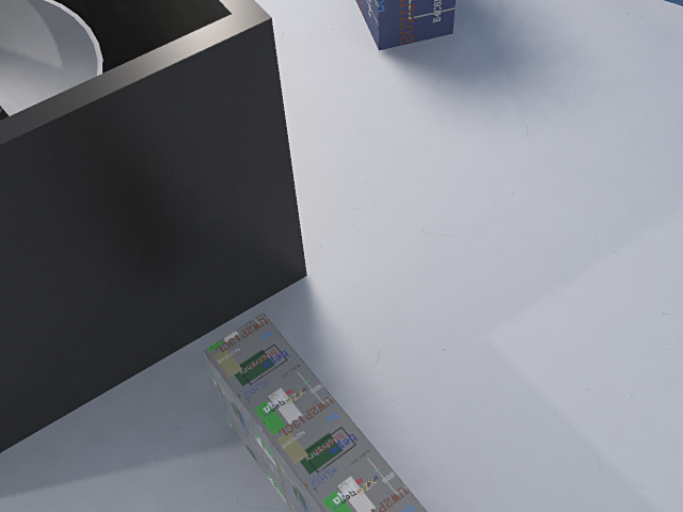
Operator: Looking at this photo, what's the depth of pixel (359, 1) in centimetres?
Robot: 73.5 cm.
Operator: Range to pixel (207, 315) in centimetres?
Robot: 54.8 cm.
Operator: What's the camera depth reading for pixel (108, 27) in centimetres?
Robot: 67.5 cm.
Operator: Tell me: pixel (24, 11) or pixel (406, 502), which is nearer the camera?
Robot: Pixel (406, 502).
Operator: Which is further into the scene, pixel (172, 219) or pixel (34, 1)?
Robot: Pixel (34, 1).
Operator: Quick check: how far is pixel (108, 27) from pixel (34, 1) in centimetres?
Robot: 12.8 cm.
